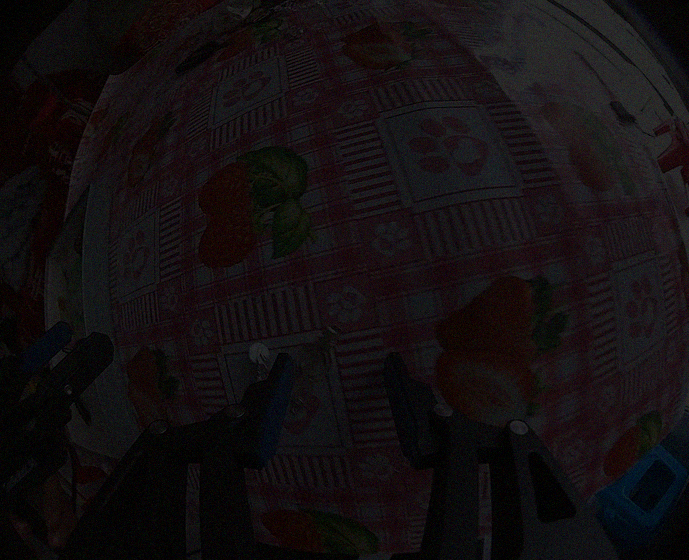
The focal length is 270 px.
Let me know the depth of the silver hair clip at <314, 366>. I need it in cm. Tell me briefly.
13.7 cm, roughly.

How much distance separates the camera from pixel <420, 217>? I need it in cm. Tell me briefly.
12.8 cm, roughly.

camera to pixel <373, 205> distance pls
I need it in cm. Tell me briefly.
Somewhere near 13.4 cm.

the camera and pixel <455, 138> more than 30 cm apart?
no

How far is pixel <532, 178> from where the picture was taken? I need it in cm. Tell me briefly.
The camera is 11.2 cm from pixel <532, 178>.

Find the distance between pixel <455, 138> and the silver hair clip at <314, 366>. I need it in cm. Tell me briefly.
Roughly 15.3 cm.

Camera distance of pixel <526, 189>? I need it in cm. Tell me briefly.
Depth: 11.3 cm.

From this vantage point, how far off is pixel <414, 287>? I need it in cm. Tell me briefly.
I'd say 12.7 cm.

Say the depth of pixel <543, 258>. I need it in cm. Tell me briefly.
Close to 10.9 cm.

